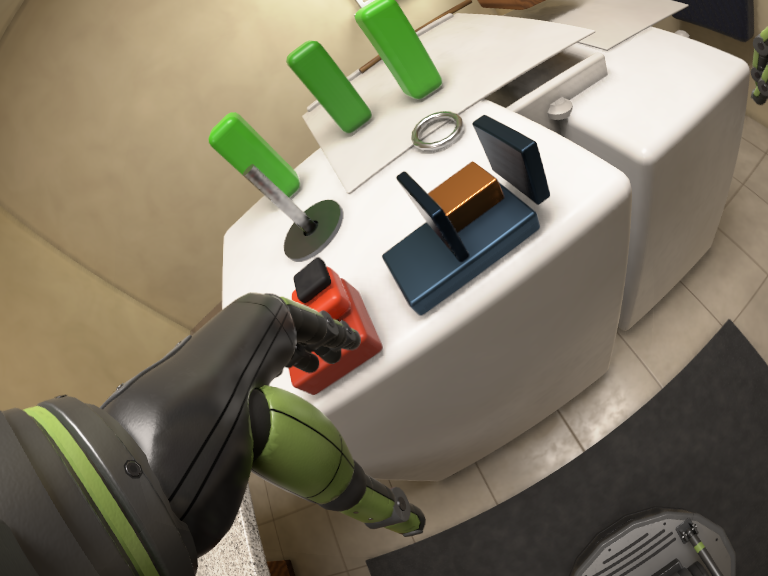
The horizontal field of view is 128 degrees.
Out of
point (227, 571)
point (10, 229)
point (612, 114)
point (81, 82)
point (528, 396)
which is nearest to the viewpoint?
point (227, 571)

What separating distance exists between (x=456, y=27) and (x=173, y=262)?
229.3 cm

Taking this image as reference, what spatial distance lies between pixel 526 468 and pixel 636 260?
791 millimetres

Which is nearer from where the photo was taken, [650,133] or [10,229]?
[650,133]

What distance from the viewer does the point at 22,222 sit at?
4.632 feet

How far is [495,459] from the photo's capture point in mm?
1105

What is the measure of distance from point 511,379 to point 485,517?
0.726m

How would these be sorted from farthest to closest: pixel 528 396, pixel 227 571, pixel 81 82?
pixel 81 82 > pixel 528 396 > pixel 227 571

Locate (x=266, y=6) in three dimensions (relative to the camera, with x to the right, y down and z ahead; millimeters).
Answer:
(-636, -1523, 1340)

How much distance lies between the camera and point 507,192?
42.5cm

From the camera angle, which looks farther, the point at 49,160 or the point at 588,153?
the point at 49,160

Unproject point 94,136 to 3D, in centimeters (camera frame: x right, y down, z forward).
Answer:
(-172.9, -90.5, 139.0)

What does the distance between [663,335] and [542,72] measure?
999mm

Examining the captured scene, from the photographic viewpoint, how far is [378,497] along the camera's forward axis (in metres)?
0.117

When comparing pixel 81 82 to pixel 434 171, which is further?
pixel 81 82

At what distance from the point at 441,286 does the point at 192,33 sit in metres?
1.964

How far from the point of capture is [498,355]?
0.537 meters

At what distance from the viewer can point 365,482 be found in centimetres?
11.3

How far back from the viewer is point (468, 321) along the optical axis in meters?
0.434

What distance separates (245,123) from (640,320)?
4.696ft

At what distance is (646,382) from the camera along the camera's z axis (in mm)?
935

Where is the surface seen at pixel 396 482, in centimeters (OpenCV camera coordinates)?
(5.1, 79.4, 124.7)

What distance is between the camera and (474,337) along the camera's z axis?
1.527 feet
